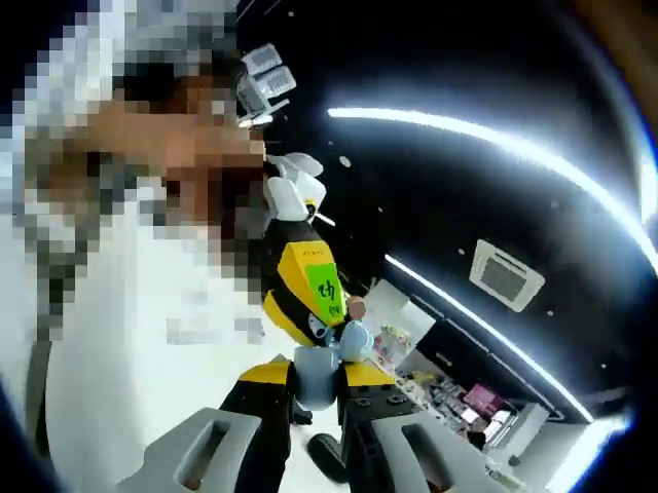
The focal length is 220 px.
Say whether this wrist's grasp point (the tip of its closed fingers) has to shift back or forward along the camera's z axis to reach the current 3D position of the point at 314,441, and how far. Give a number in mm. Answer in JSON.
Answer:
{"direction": "forward", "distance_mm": 97}

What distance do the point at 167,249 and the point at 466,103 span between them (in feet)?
6.97

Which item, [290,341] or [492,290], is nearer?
[290,341]

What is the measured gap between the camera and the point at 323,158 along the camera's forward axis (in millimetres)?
3673

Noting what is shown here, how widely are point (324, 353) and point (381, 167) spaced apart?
3.07 meters

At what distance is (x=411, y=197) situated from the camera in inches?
105.81

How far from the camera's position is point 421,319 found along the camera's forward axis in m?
3.90

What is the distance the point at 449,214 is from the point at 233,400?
9.265 ft

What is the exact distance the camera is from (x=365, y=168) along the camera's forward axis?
302.7cm

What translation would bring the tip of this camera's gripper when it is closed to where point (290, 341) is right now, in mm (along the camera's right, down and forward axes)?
(-103, 197, 509)

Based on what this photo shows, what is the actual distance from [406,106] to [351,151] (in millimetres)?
1368

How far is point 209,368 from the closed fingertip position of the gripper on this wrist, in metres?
0.21

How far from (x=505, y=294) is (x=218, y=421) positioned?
304.1 cm

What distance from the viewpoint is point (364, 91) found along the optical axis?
6.137 ft

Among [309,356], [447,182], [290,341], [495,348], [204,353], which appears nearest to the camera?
[309,356]

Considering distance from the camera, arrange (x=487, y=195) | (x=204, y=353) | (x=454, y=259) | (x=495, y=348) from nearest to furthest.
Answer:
(x=204, y=353) < (x=487, y=195) < (x=454, y=259) < (x=495, y=348)

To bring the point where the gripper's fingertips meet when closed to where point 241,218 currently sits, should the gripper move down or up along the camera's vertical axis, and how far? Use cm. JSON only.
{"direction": "up", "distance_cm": 8.4}

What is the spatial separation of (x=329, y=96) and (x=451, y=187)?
1.95 meters

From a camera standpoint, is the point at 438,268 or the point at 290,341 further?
the point at 438,268

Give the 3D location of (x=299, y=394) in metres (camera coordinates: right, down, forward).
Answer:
(-0.010, 0.065, 0.090)

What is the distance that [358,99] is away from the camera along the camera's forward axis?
79.86 inches

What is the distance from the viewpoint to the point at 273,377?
0.278ft

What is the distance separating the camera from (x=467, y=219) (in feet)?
6.79

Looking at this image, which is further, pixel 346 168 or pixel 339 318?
pixel 346 168

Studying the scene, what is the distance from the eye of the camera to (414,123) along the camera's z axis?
5.443 ft

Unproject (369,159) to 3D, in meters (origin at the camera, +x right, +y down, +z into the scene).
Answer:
(0.704, -1.430, 2.792)

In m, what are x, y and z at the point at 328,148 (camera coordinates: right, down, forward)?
(0.143, -1.885, 3.309)
